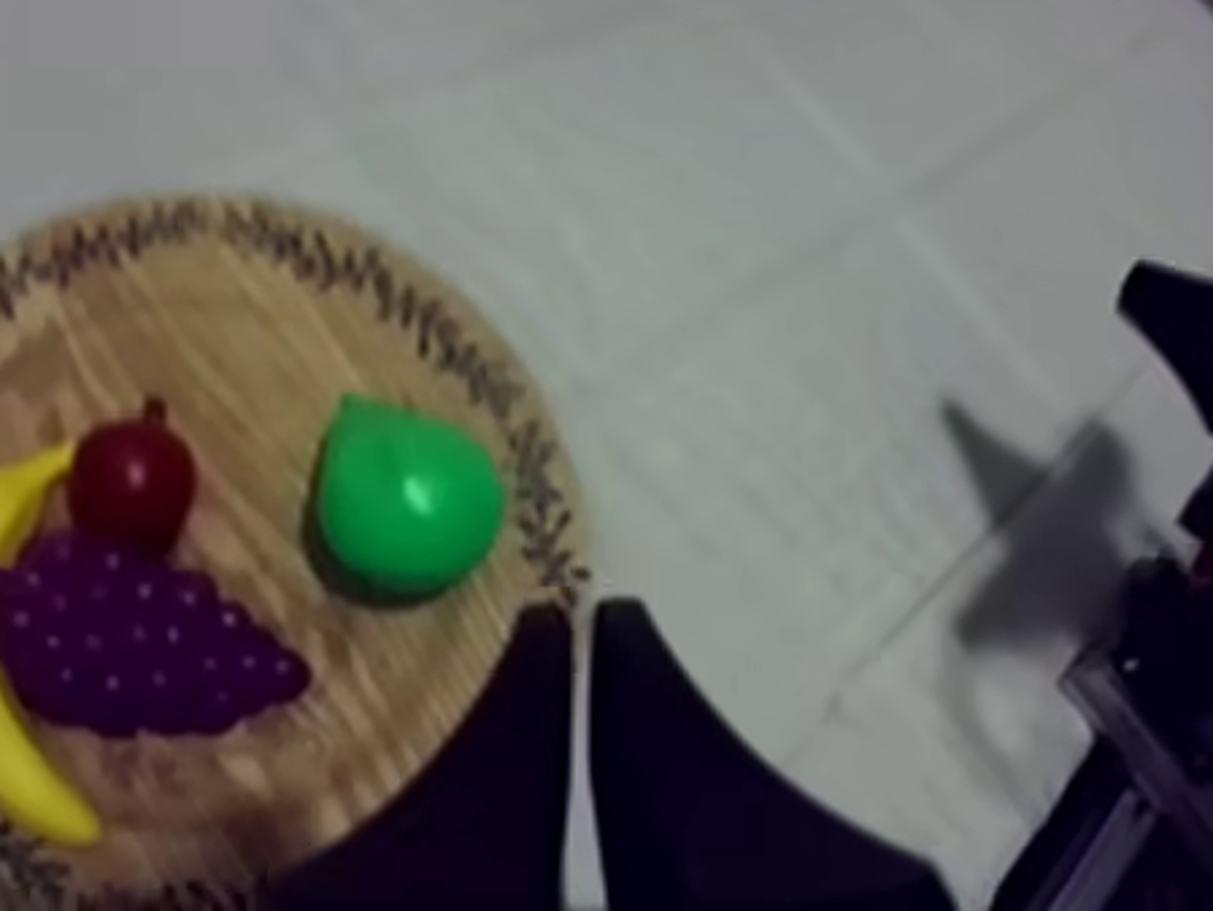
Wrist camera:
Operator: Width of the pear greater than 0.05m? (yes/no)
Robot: yes
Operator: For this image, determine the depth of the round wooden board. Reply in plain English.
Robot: Around 0.443m.
